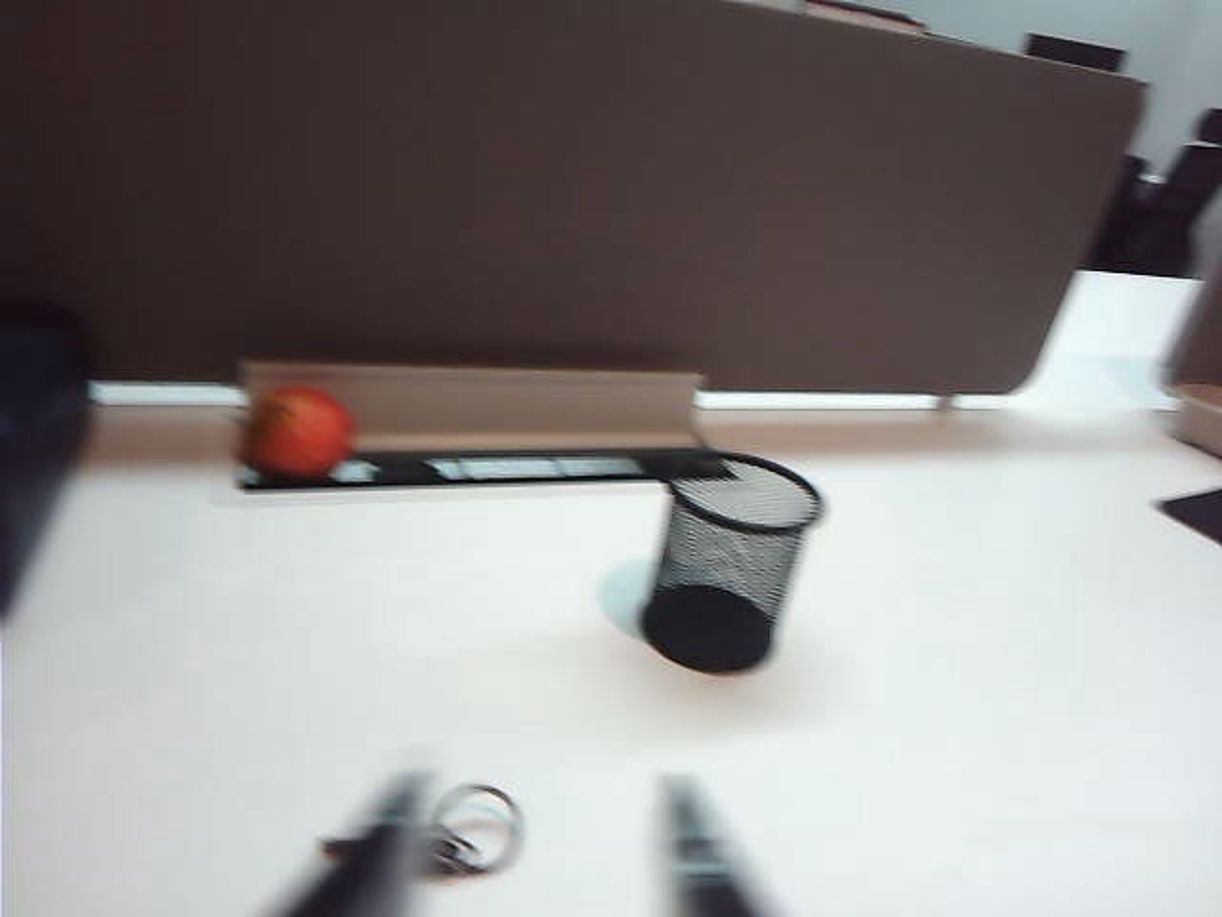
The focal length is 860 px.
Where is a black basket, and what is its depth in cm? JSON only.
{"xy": [739, 524], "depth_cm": 44.1}
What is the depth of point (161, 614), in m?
0.457
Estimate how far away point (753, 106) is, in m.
0.688
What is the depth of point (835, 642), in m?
0.529
